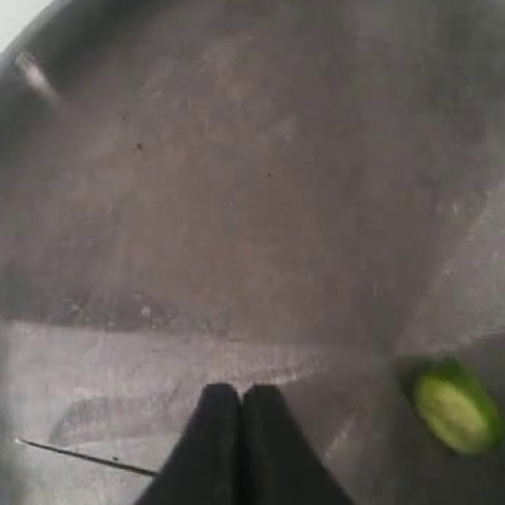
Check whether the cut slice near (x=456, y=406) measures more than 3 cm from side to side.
no

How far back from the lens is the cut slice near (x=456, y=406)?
Roughly 18.8 cm from the viewpoint.

